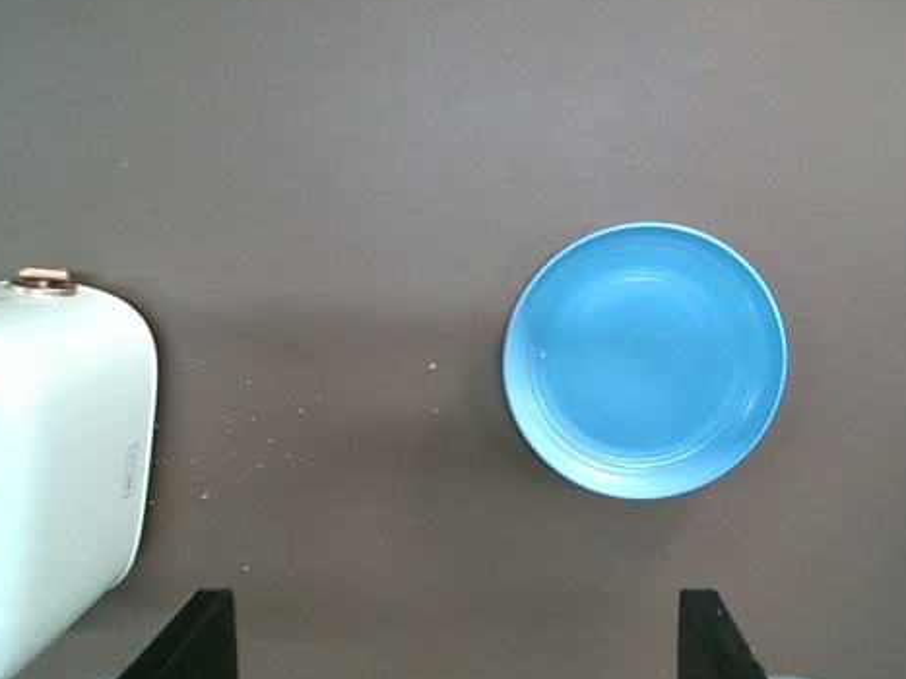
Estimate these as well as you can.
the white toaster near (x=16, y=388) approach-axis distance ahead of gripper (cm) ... 22.9
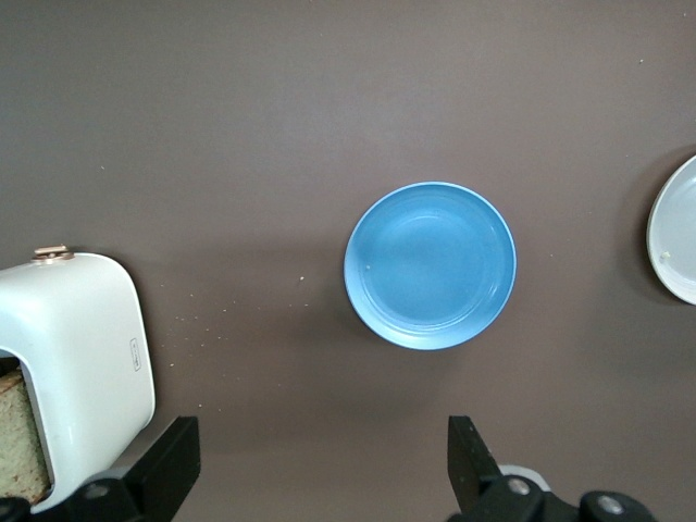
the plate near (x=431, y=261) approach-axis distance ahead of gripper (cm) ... 34.4
